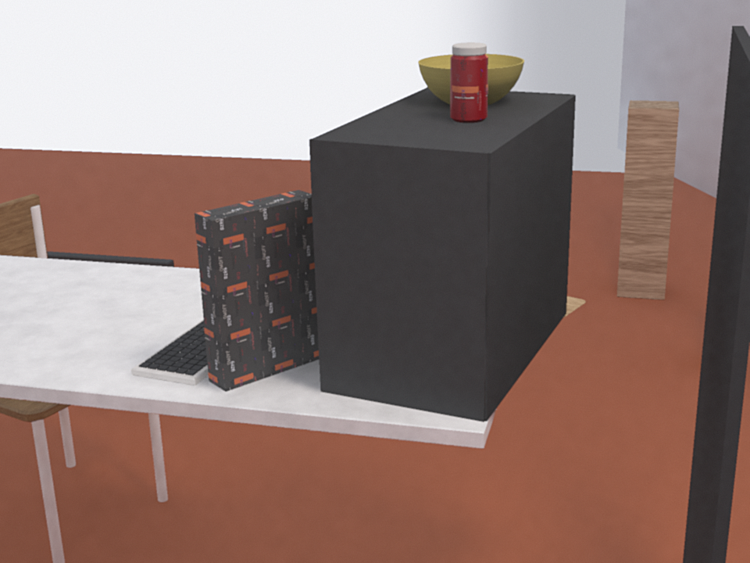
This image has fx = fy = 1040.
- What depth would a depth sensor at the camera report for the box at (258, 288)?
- 5.7 ft.
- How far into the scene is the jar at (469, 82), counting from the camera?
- 5.5 ft.
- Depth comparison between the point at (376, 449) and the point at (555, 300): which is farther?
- The point at (376, 449).
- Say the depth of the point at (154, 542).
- 9.1 ft.
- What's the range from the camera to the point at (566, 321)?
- 13.6 ft.
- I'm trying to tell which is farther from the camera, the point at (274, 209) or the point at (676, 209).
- The point at (676, 209).
